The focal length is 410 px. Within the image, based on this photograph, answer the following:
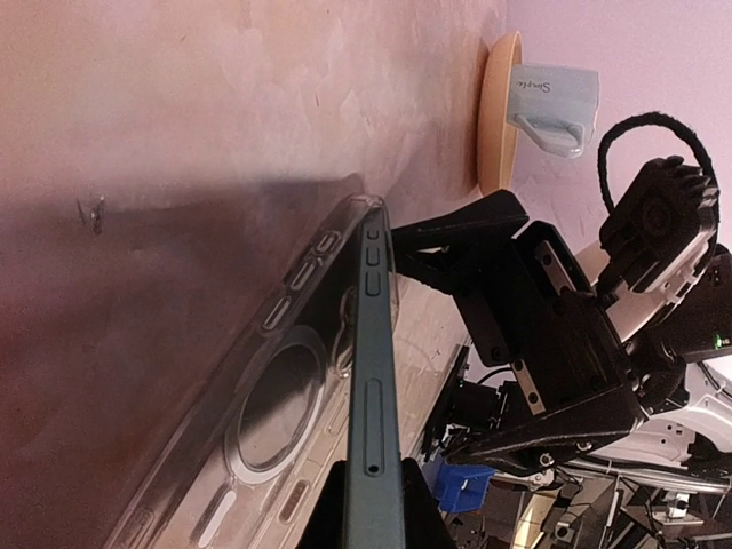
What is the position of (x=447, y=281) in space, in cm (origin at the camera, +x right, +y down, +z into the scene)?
(4.3, 0.3, 21.2)

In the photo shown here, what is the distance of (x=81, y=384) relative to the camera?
5.8 centimetres

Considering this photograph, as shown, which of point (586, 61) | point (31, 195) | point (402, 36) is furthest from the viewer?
point (586, 61)

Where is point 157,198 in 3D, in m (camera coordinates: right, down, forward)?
(-0.039, -0.014, 0.068)

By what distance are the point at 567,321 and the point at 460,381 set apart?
1.240 feet

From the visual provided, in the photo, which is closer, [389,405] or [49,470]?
[49,470]

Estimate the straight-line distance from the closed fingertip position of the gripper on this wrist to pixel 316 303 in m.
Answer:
0.06

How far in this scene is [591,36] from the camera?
1.548 ft

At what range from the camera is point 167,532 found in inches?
3.21

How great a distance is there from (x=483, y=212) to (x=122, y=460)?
0.17 metres

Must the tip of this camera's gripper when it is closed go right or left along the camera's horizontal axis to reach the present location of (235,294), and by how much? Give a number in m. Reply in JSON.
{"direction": "left", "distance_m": 0.034}

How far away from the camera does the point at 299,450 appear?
143mm

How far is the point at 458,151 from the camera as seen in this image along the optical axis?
0.30 meters

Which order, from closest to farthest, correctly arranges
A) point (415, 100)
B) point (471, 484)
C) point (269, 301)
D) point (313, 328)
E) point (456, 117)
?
point (269, 301) → point (313, 328) → point (415, 100) → point (456, 117) → point (471, 484)

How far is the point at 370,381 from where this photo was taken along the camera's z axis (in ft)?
0.29

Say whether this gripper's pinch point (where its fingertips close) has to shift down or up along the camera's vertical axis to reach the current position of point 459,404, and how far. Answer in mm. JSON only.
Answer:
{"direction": "down", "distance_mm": 119}

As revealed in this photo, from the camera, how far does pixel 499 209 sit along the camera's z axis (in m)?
0.18

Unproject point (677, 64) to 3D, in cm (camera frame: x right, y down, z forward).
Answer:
(47.0, -31.9, 42.5)

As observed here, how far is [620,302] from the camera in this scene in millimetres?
167

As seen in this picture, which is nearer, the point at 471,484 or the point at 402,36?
the point at 402,36

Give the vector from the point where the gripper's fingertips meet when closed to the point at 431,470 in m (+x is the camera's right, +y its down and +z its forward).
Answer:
(0.106, 0.274, 0.521)

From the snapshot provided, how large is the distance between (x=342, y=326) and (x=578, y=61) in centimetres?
58.7

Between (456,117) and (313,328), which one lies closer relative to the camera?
(313,328)

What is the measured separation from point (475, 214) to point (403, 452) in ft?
0.87

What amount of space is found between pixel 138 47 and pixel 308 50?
2.19 inches

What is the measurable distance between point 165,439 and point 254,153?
0.231ft

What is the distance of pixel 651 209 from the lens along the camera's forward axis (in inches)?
4.93
